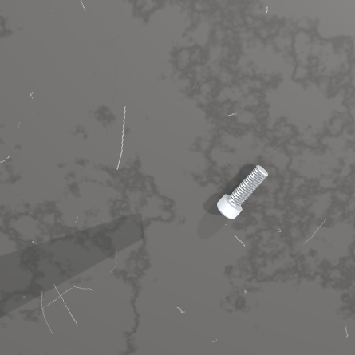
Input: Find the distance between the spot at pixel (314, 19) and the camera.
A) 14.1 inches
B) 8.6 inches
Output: B
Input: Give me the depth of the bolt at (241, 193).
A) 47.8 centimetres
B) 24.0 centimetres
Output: B
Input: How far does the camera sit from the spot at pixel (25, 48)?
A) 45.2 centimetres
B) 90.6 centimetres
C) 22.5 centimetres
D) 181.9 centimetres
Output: C
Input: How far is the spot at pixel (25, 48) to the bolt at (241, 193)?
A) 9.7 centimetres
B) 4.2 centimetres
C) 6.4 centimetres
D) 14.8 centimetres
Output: A
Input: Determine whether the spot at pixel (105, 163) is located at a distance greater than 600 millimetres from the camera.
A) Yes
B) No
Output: B
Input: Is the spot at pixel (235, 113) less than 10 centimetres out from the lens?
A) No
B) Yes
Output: A
